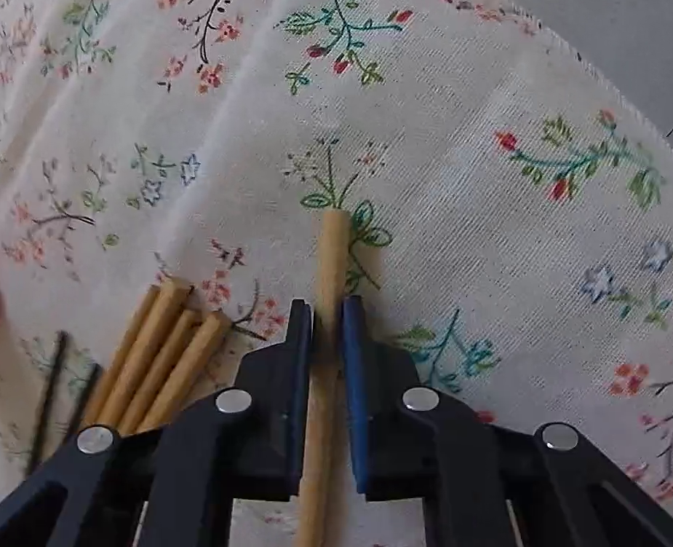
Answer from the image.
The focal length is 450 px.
<question>Please compare the surface at (184, 312) and the surface at (210, 451) and say which is nearer to the camera.</question>
<answer>the surface at (210, 451)</answer>
<question>Please compare the surface at (401, 511) and the surface at (650, 339) and say which is nearer to the camera.</question>
<answer>the surface at (650, 339)</answer>
<question>Please compare the surface at (631, 151) and the surface at (105, 492) and say which is nearer to the camera.</question>
<answer>the surface at (105, 492)</answer>
<question>Estimate depth: the surface at (622, 178). Roughly is fine.</question>
<answer>10 centimetres</answer>
